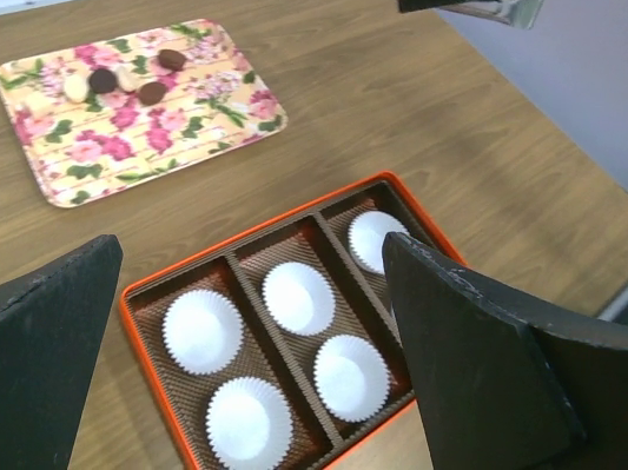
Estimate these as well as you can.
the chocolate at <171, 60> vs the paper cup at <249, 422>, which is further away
the chocolate
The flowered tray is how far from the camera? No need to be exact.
51 cm
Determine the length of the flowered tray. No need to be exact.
30 cm
